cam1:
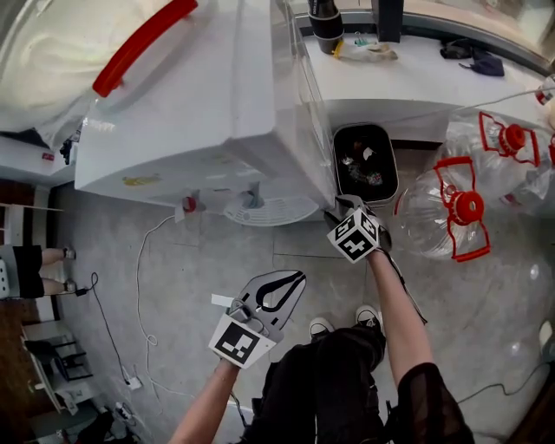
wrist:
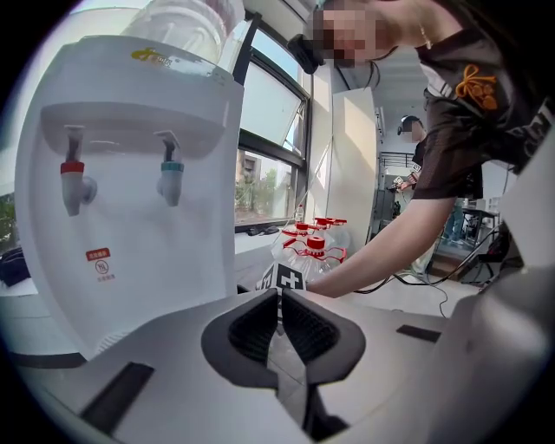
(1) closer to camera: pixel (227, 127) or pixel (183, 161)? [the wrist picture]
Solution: pixel (183, 161)
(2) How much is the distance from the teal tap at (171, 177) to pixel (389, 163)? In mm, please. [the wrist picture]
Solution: 7720
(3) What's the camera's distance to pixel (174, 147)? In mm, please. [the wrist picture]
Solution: 108
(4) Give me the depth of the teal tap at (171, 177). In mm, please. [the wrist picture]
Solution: 111
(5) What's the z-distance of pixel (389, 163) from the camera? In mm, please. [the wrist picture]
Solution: 4886
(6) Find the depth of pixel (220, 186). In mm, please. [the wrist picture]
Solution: 182
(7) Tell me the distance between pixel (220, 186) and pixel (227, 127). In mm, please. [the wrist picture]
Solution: 89
